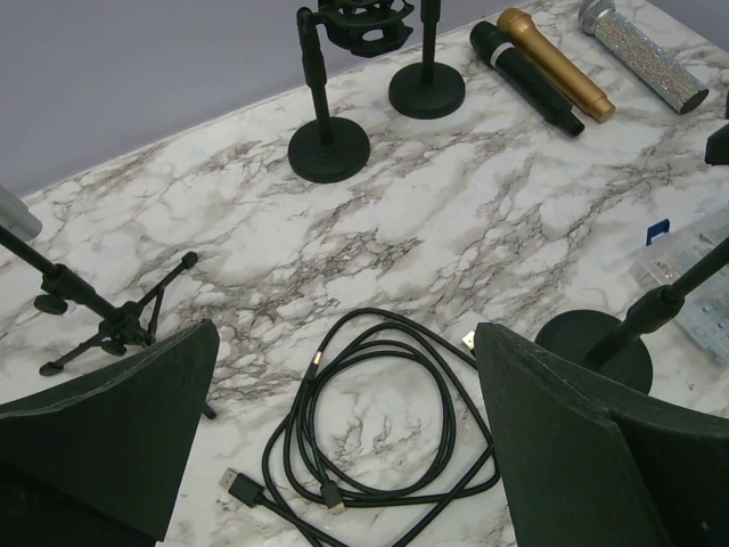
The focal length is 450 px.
1. Depth check: is the spot at (326, 385) in front of the spot at (556, 490) from the camera's point of view? Yes or no?
No
2. At what distance from the camera does the spot at (535, 143) appear, in mm? Just the number.
586
3. By how much does the camera's distance to the spot at (674, 188) exceed its distance to the spot at (21, 215), in mm? Just the number.
164
4. Give me the range from the camera to the spot at (76, 405). [mm] Just the number.
80
5. Can you tell how far the spot at (445, 364) is from the camera, in mm? Just the number.
441
